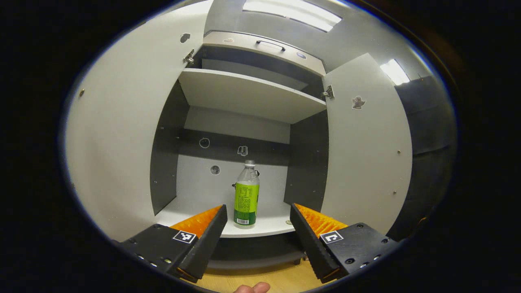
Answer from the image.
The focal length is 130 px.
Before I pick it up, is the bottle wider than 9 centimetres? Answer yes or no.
No

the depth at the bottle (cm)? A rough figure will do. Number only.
29

